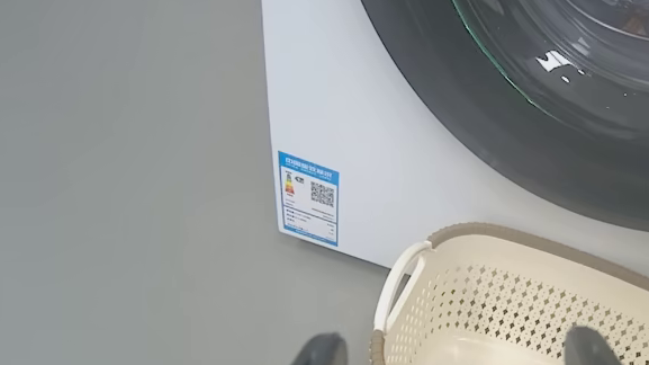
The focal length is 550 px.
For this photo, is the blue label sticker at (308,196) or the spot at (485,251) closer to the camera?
the spot at (485,251)
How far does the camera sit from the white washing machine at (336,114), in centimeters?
roughly 49.9 cm
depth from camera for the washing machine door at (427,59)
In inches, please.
roughly 15.4 in
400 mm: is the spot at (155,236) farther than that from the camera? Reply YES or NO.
YES
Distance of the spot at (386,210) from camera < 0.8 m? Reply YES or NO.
YES
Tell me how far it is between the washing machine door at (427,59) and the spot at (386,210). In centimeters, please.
roughly 19.1 cm
